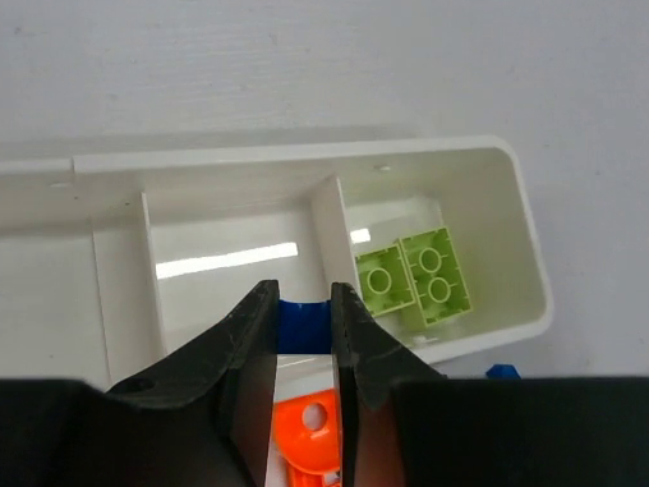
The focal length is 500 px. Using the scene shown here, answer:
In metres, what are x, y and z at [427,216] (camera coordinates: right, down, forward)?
(0.060, -0.016, 0.291)

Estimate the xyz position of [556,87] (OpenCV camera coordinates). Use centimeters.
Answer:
(16.8, -11.3, 35.6)

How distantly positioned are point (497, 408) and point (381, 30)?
315 mm

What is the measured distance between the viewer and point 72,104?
240 mm

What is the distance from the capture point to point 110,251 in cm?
23.0

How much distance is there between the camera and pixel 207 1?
275mm

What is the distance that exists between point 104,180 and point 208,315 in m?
0.08

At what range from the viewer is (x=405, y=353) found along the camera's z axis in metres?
0.09

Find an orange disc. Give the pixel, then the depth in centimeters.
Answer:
(307,427), 24.1 centimeters

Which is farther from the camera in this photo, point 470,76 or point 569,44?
point 569,44

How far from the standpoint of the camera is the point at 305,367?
0.673 feet

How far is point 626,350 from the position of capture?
33.0 cm

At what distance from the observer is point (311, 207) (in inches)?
10.43

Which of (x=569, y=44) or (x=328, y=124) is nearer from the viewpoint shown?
(x=328, y=124)

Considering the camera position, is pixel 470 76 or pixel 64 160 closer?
pixel 64 160

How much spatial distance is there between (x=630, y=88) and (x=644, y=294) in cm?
16.4

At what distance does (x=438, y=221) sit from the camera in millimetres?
293

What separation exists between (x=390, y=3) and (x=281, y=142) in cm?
12.8
